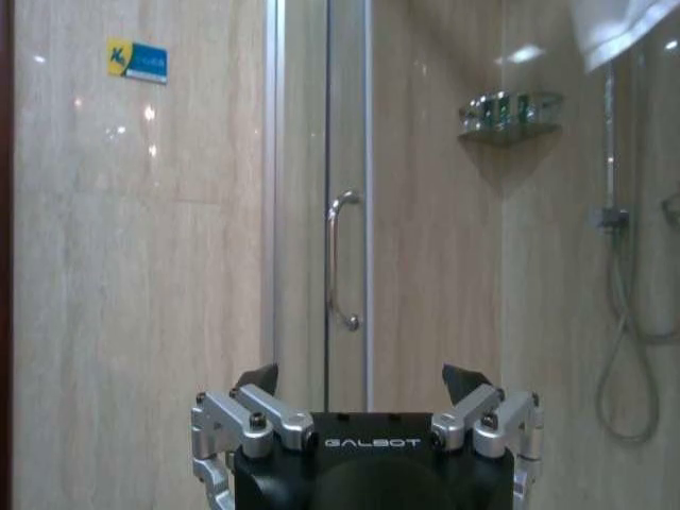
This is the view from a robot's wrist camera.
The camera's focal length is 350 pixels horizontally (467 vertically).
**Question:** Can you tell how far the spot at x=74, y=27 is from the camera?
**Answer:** 738 mm

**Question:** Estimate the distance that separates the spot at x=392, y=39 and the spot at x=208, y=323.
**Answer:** 809 mm

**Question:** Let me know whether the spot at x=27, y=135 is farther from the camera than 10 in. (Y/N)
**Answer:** Y

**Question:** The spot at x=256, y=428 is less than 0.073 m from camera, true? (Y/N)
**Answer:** N

